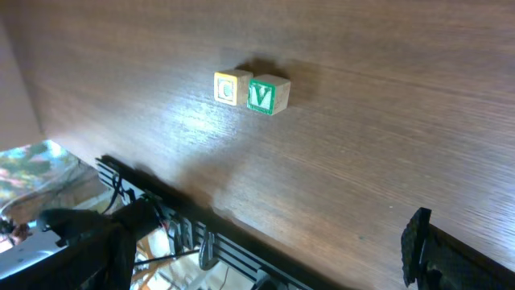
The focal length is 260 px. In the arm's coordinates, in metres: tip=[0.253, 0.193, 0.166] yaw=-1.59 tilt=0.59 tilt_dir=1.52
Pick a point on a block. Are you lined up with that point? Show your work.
Block: at (269, 87)
Where the gripper would land: (367, 117)
Gap right in the picture ≈ -0.084 m
Gap up in the picture ≈ 0.021 m
Picture right, in the arm's axes = (cos(yaw), sin(yaw)) = (cos(-1.59), sin(-1.59)) = (-0.019, -1.000)
Picture up, in the arm's axes = (-sin(yaw), cos(yaw)) = (1.000, -0.019)
Move = gap right · picture right + gap up · picture up = -0.084 · (-0.019, -1.000) + 0.021 · (1.000, -0.019) = (0.023, 0.084) m
New position = tip + move = (0.253, 0.193) + (0.023, 0.084) = (0.276, 0.277) m
Length of the move = √(0.023² + 0.084²) = 0.087 m
Lined up (within 0.02 m)? 0.087 ≥ 0.02, so no
